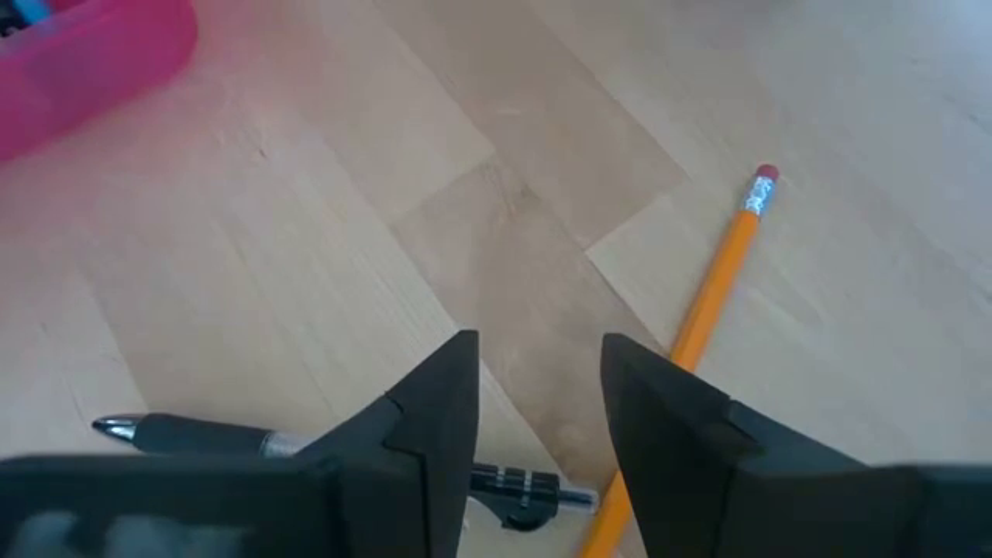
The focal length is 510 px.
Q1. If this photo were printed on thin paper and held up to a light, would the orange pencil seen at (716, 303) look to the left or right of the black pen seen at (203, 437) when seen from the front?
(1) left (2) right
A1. (2)

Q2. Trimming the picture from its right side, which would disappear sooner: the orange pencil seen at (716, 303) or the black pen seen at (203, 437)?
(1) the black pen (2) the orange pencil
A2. (2)

